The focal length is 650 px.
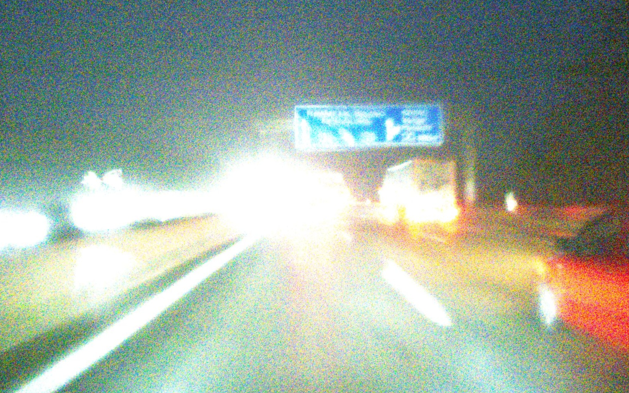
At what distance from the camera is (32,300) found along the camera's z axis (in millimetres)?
7793

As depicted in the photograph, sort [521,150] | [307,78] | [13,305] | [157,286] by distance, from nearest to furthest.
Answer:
[13,305], [157,286], [307,78], [521,150]

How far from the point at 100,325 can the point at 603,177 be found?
36.2 m

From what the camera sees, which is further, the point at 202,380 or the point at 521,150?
the point at 521,150

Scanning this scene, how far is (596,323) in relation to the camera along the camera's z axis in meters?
6.44

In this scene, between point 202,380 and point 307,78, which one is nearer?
point 202,380

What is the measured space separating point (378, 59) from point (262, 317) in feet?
166

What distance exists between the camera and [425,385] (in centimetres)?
562

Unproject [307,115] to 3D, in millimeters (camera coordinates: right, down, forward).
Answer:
(-668, -6861, 57754)

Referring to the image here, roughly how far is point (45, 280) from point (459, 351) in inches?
200

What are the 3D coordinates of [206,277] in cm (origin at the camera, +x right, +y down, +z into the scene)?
(-225, 160, 1357)

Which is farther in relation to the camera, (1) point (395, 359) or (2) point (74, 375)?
(1) point (395, 359)

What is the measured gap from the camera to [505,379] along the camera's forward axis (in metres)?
5.87

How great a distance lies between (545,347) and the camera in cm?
699

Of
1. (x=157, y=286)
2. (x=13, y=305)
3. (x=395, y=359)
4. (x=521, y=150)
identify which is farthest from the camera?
(x=521, y=150)

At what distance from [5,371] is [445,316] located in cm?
538

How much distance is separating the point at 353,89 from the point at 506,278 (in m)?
45.6

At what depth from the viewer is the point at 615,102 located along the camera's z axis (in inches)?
1379

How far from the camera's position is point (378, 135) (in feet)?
190

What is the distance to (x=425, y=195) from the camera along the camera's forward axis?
3888 centimetres

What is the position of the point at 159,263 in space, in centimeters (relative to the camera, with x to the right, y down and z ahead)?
(-331, 137, 1399)

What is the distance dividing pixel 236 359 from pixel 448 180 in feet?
111

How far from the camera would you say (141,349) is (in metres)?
6.97
